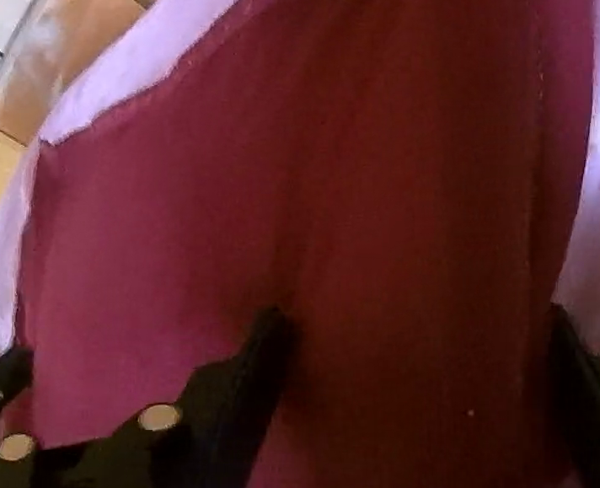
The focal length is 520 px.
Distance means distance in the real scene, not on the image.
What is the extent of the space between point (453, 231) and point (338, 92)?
0.077 meters

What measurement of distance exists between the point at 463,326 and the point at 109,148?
0.926 ft

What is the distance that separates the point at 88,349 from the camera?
0.243 m

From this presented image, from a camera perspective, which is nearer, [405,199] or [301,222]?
[405,199]

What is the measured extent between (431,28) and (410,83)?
16 millimetres

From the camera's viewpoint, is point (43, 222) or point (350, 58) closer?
point (350, 58)

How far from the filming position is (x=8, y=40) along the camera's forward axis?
75.8 cm

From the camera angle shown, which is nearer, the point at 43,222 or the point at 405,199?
the point at 405,199

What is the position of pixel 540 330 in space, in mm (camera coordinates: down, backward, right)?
(19, -101, 50)

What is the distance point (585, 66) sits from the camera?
4.66 inches

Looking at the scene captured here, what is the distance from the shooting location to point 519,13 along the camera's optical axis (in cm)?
11.7

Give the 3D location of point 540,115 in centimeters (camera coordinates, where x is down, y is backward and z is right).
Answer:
(-3.2, -11.7, 5.9)

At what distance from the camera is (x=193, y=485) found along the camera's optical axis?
0.242ft

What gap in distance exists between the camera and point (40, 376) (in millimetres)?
287

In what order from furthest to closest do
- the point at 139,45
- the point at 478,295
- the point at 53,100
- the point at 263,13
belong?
1. the point at 53,100
2. the point at 139,45
3. the point at 263,13
4. the point at 478,295

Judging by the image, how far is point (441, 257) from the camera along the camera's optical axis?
0.353ft

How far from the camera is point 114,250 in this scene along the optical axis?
10.18 inches

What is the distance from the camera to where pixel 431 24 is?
125 mm

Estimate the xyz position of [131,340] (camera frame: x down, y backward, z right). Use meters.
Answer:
(0.042, -0.215, -0.074)

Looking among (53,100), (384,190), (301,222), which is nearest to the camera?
(384,190)

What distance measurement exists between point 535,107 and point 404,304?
0.187 feet

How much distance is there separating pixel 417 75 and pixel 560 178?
0.147 feet
